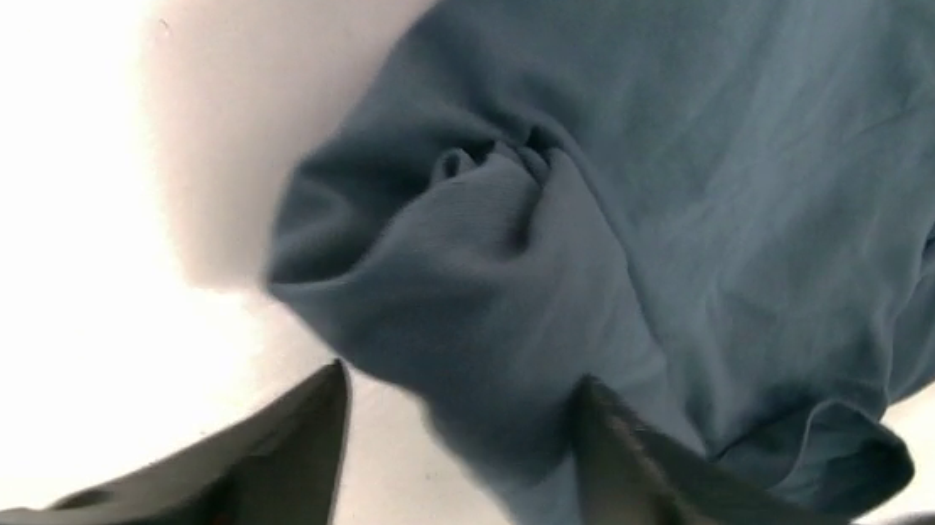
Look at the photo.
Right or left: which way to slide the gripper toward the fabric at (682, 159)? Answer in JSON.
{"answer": "right"}

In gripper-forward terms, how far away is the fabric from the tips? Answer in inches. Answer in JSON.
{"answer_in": 2.2}

